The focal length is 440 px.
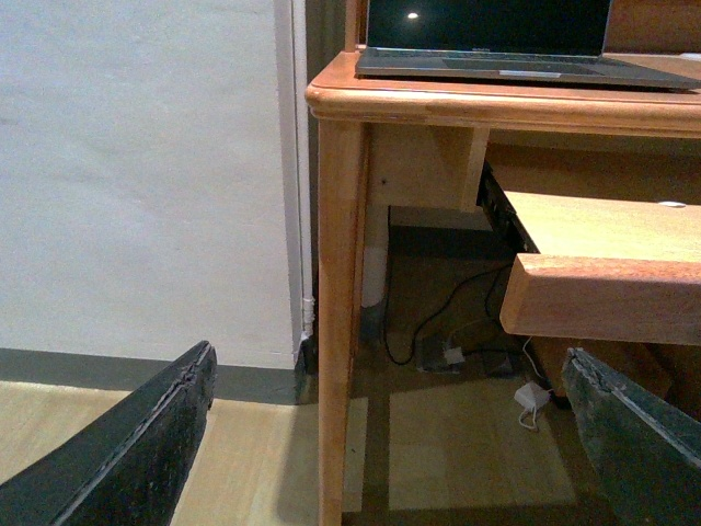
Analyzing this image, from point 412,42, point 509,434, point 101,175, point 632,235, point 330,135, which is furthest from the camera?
point 509,434

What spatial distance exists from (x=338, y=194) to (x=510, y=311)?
209mm

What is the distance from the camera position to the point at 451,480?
86.9 centimetres

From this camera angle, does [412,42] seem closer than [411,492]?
Yes

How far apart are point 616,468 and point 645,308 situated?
20.4 cm

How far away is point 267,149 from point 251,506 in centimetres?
65.5

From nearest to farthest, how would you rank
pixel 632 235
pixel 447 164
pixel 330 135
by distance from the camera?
pixel 632 235 → pixel 330 135 → pixel 447 164

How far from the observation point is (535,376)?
1.112 m

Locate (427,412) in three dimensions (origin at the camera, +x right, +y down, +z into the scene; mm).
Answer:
(181, 333, 1015)

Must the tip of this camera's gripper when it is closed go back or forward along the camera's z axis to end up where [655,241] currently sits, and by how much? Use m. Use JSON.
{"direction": "forward", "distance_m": 0.210}

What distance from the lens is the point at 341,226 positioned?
17.02 inches

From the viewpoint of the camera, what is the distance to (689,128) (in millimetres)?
350

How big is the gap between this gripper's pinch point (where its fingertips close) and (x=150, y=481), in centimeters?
5.3

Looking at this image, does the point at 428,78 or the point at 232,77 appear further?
the point at 232,77

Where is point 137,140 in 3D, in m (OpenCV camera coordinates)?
(-0.350, -0.211, 0.714)

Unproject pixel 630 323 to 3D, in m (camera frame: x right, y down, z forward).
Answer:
(0.165, 0.032, 0.255)

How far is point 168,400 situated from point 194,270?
0.815 m

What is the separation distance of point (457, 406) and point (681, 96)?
2.678 ft

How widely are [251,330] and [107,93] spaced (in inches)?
19.81

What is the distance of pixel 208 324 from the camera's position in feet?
3.023

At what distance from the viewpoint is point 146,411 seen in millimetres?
74

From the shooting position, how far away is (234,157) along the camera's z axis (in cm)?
72.6

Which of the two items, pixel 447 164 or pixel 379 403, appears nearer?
pixel 447 164

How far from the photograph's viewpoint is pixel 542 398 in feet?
3.368

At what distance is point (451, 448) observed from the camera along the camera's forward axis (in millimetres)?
932

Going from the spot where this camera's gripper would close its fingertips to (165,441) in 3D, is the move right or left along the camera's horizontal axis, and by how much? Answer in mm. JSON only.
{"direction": "left", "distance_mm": 42}

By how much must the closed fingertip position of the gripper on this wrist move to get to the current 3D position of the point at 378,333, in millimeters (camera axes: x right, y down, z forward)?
(70, 157, 1112)
